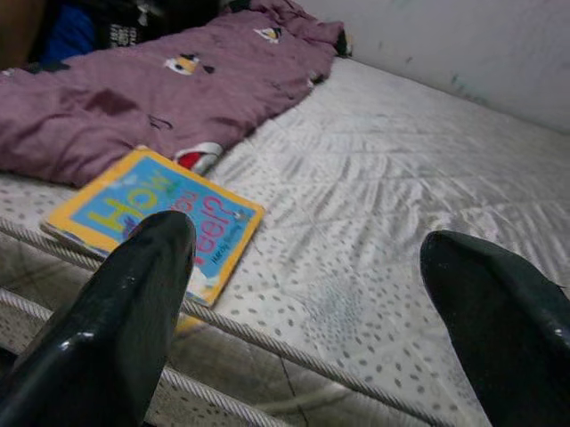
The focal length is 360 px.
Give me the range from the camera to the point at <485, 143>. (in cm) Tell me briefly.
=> 98.9 cm.
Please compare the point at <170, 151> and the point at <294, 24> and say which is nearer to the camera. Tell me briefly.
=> The point at <170, 151>, by the look of it.
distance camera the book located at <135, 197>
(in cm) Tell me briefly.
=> Depth: 41.5 cm.
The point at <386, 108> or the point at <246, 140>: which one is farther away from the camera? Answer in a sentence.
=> The point at <386, 108> is more distant.
